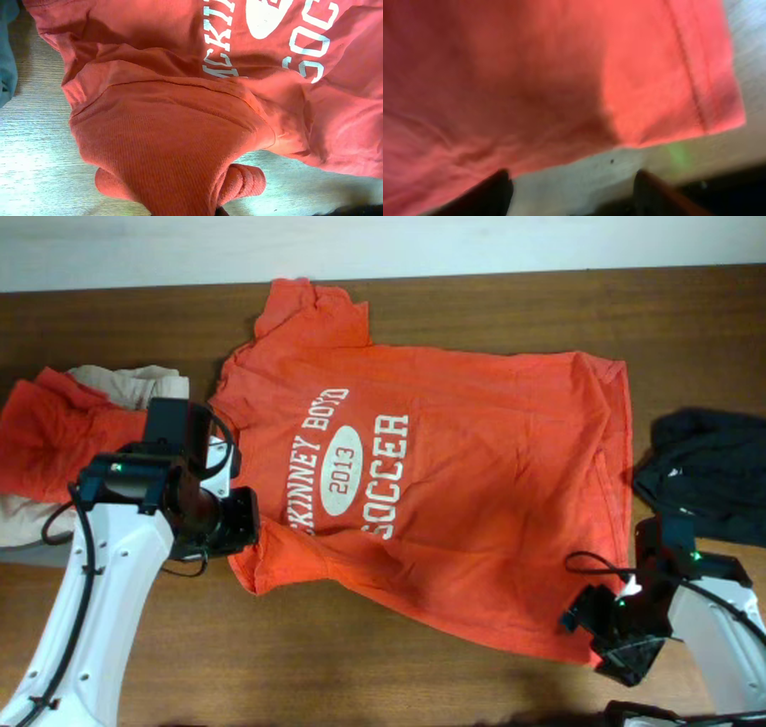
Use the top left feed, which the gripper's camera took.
**Check whether the distance from the camera to the wood-grain table @ x=36, y=179 is below 4 inches. Answer yes or no.**
No

**distance from the wood-grain table @ x=36, y=179 to point x=12, y=27 (inches)? Tell me briefly.**
That's roughly 6.6 inches.

**Give me the direct distance from point x=316, y=40 to point x=195, y=67. Give it in inches. Tell me briefly.**
Close to 6.2 inches.

**Please identify which of point x=316, y=40 and point x=12, y=27 is nearest the camera. Tell me briefly.**
That would be point x=12, y=27.

**Depth reading at point x=55, y=35 (inches)? Tell me briefly.**
Roughly 6.9 inches.

**Is point x=279, y=84 more than 20 inches from where the picture was taken? Answer yes or no.**
No

**Tell me the distance from the camera to point x=323, y=195. Give it in inches. Tell me briefly.**
Estimated at 13.6 inches.

